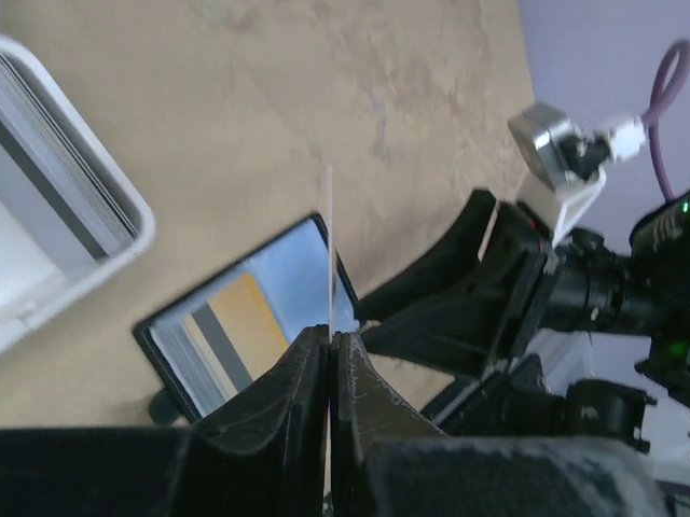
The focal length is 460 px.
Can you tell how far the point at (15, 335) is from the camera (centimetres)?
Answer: I'd say 17.6 centimeters.
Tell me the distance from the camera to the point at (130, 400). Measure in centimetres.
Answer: Its depth is about 26.4 centimeters.
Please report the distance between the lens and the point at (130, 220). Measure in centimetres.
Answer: It's about 21.3 centimeters away.
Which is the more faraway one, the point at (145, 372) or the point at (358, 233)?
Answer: I'd go with the point at (358, 233).
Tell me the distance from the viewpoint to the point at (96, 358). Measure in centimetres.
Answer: I'd say 25.2 centimeters.
